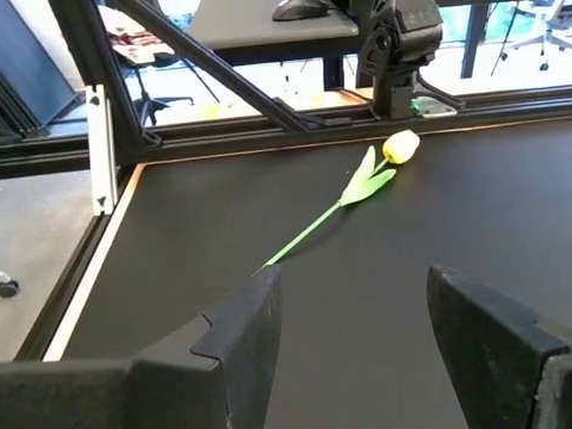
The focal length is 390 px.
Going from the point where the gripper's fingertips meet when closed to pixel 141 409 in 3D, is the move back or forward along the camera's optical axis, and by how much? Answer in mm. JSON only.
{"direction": "back", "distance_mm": 68}

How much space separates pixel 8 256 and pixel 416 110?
5.932 ft

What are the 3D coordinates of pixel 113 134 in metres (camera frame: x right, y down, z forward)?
(-0.211, -0.100, 0.506)

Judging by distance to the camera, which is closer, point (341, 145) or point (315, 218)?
point (315, 218)

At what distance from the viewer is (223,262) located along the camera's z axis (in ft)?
1.213

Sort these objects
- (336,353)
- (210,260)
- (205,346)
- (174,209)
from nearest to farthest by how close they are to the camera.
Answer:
1. (205,346)
2. (336,353)
3. (210,260)
4. (174,209)

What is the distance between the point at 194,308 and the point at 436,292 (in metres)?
0.268

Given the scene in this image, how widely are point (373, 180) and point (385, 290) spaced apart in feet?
0.498

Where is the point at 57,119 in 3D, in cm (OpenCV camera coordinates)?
(-153.6, -64.2, 280.4)

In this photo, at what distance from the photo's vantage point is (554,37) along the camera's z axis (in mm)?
2965

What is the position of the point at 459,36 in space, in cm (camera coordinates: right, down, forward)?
(111.0, -114.4, 238.1)

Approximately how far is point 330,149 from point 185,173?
0.617 feet

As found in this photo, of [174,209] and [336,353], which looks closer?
[336,353]

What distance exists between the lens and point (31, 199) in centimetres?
206.7

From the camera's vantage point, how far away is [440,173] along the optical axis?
444 mm

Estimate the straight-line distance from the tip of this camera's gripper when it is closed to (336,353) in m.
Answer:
0.194

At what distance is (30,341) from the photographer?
1.058 ft

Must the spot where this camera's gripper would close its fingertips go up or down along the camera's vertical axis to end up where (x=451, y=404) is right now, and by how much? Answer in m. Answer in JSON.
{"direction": "down", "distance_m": 0.105}

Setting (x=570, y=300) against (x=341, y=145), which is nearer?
(x=570, y=300)

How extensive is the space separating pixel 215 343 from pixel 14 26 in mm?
3385

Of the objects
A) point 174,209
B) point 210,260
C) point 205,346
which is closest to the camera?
point 205,346

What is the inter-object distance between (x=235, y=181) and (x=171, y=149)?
0.363 feet

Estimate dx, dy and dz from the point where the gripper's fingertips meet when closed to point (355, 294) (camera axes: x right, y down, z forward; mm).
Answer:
(36, 49, 214)

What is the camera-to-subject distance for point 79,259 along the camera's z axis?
1.304 feet

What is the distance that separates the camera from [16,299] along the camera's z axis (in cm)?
152.3

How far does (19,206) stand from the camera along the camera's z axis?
79.86 inches

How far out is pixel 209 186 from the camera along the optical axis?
0.474 metres
